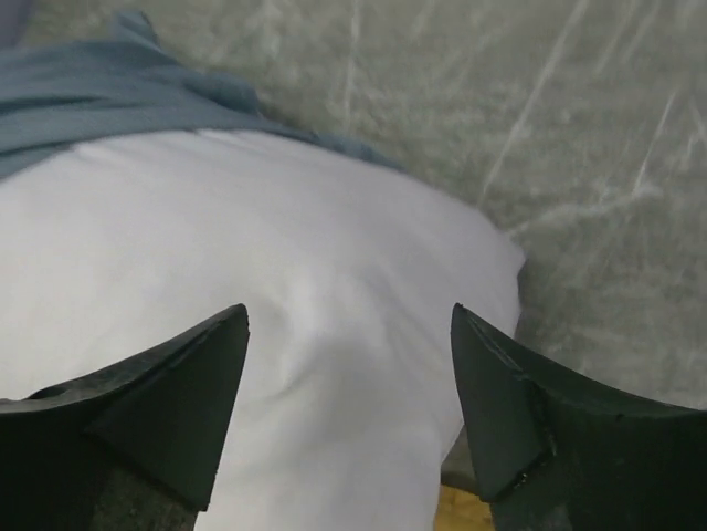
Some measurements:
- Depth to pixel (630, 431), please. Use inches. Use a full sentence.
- The range from the camera to pixel (630, 431) is 1.9 inches.
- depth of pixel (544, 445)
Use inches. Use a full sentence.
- In camera coordinates, pixel (544, 445) has a depth of 2.8 inches.
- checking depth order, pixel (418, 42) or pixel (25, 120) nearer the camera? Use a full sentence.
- Between pixel (418, 42) and pixel (25, 120), the lens is nearest to pixel (25, 120).
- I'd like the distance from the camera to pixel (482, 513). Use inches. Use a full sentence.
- The depth of pixel (482, 513) is 12.6 inches.
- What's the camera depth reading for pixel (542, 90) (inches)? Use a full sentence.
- The z-distance from the camera to pixel (542, 90) is 16.4 inches.
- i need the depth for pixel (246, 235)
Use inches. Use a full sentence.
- The image puts pixel (246, 235) at a depth of 9.8 inches.
